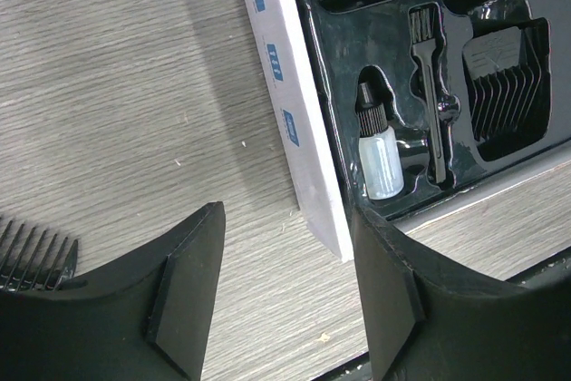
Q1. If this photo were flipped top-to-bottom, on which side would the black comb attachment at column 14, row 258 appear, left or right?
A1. left

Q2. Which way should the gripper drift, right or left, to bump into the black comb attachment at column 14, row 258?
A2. left

